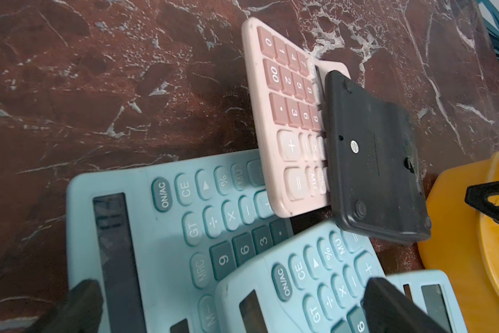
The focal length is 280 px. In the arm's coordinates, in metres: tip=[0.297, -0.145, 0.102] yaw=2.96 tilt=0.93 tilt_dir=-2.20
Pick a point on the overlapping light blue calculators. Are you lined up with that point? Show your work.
Overlapping light blue calculators: pixel (162, 231)
Where the gripper would land if lowered straight down: (175, 272)
Offset right in the image ≈ -0.008 m
Offset up in the image ≈ 0.020 m
Image right, in the arm's axes = (cos(yaw), sin(yaw)) = (cos(2.96), sin(2.96)) = (-0.984, 0.181)
Image up, in the arm's axes = (-sin(yaw), cos(yaw)) = (-0.181, -0.984)
Move = offset right · image right + offset up · image up = -0.008 · (-0.984, 0.181) + 0.020 · (-0.181, -0.984) = (0.004, -0.021) m
Goal = tip + move = (0.297, -0.145) + (0.004, -0.021) = (0.301, -0.166) m
Distance to move = √(0.004² + (-0.021)²) = 0.021 m
Lined up (within 0.02 m)? 0.021 ≥ 0.02, so no
